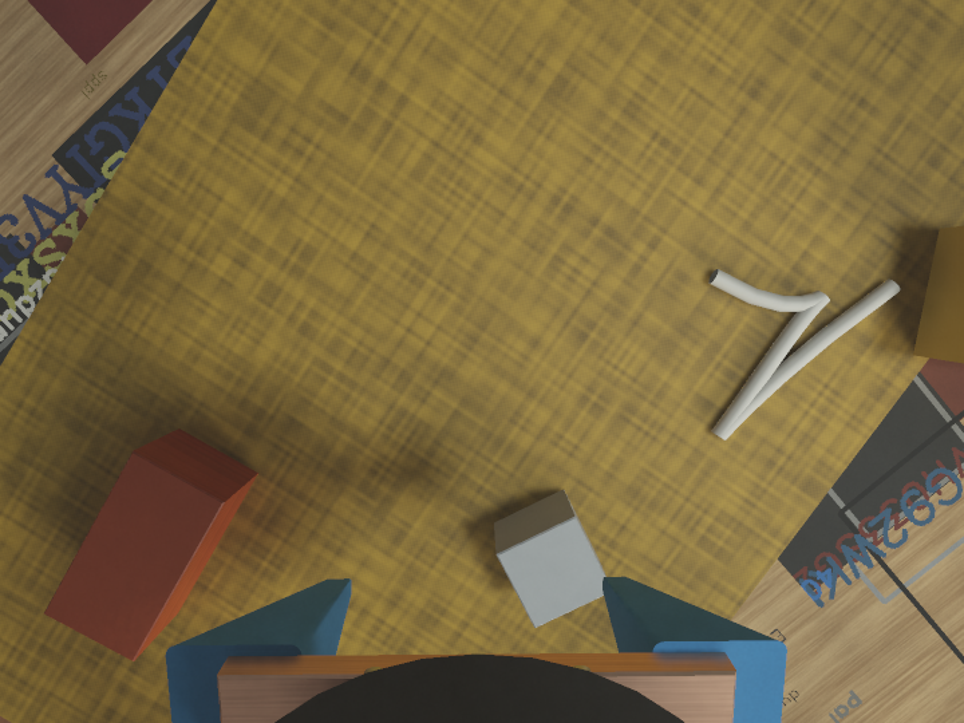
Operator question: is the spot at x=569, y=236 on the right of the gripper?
Yes.
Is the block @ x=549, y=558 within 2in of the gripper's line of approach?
Yes.
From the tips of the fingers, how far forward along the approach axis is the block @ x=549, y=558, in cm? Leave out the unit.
7.2
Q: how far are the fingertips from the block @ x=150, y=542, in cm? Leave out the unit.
13.6
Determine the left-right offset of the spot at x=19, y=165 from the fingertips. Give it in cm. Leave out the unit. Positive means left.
17.5
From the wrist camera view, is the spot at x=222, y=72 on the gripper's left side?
Yes.
